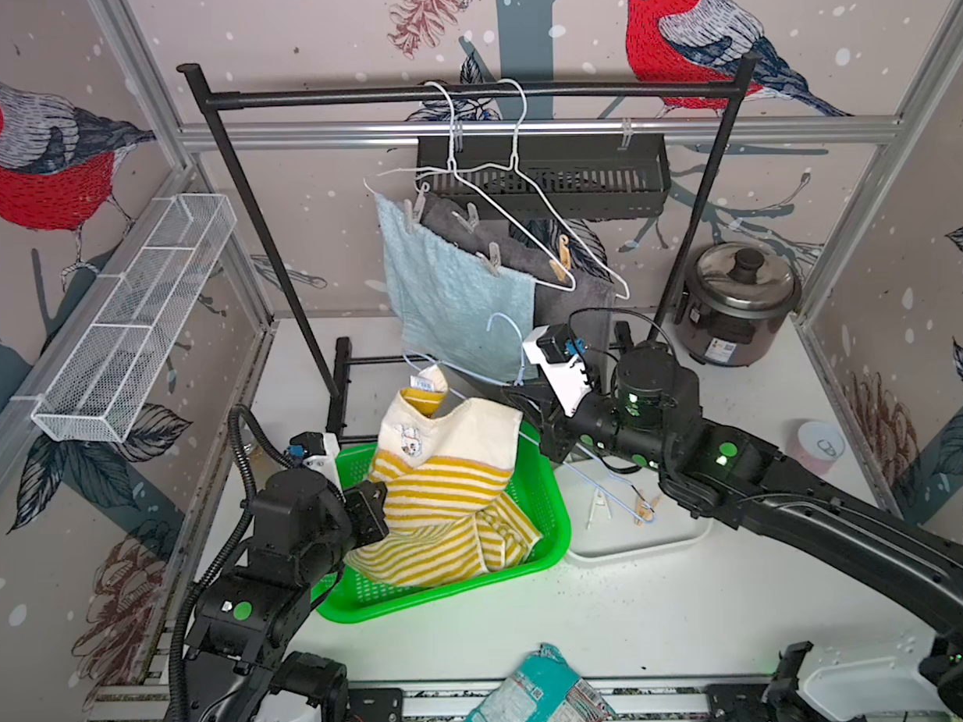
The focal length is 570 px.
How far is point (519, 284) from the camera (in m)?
0.763
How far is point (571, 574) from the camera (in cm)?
87.6
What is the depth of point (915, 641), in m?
0.520
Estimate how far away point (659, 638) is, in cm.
81.6
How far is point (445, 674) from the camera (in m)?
0.778
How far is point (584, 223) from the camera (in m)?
1.141
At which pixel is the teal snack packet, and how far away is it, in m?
(543, 719), 0.718 m
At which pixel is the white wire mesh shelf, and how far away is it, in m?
(119, 353), 0.755 m
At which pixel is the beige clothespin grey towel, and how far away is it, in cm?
(470, 224), 81.7 cm
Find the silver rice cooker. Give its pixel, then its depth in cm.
(739, 295), 101.6 cm
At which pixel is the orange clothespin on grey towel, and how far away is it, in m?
(563, 247), 0.744 m
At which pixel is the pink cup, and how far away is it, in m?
(825, 442), 0.957 m
